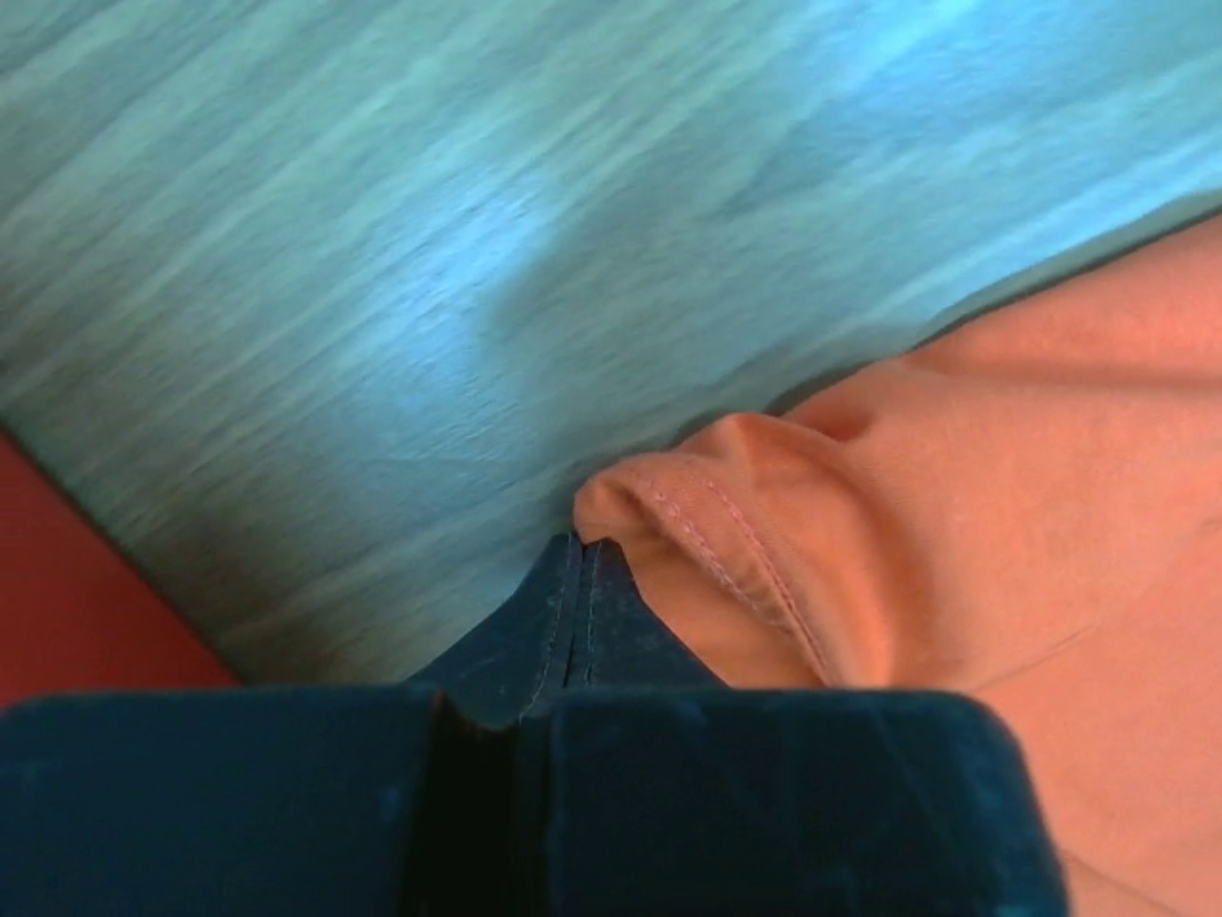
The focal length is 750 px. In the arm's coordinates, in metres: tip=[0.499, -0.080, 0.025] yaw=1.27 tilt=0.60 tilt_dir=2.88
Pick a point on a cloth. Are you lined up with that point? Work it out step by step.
Cloth: at (982, 520)
Going straight down, the gripper lands at: (588, 543)
Gap right in the image ≈ 0.068 m
Gap up in the image ≈ 0.014 m
Image right, in the arm's axes = (cos(yaw), sin(yaw)) = (cos(1.27), sin(1.27)) = (0.296, 0.955)
Image up, in the arm's axes = (-sin(yaw), cos(yaw)) = (-0.955, 0.296)
Move = gap right · image right + gap up · image up = 0.068 · (0.296, 0.955) + 0.014 · (-0.955, 0.296) = (0.007, 0.069) m
Target = tip + move = (0.499, -0.080) + (0.007, 0.069) = (0.506, -0.011) m
Distance to move = √(0.007² + 0.069²) = 0.069 m
Lined up (within 0.02 m)? 0.069 ≥ 0.02, so no
